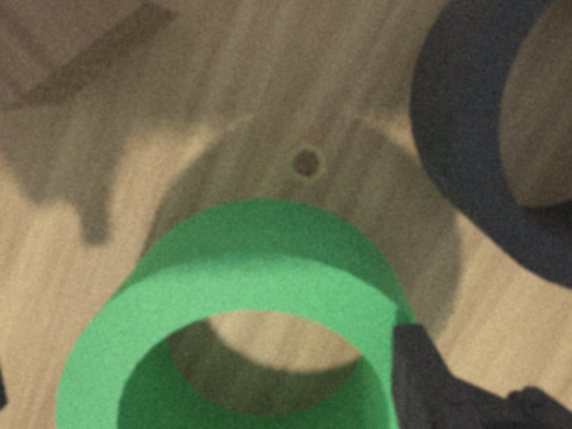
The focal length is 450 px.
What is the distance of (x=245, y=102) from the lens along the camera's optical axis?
150 millimetres

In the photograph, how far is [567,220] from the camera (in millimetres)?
141

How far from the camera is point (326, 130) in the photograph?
152 mm

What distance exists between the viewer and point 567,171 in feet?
0.502

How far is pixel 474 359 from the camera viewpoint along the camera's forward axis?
0.178m

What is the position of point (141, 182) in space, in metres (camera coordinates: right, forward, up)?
(-0.048, 0.160, 0.012)

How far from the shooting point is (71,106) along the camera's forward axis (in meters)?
0.153

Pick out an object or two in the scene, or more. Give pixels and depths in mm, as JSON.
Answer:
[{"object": "nut", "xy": [300, 174], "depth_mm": 151}]

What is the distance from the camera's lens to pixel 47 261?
17.0cm

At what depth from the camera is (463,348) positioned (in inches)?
6.96

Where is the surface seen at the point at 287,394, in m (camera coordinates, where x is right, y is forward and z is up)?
(0.002, 0.186, -0.071)
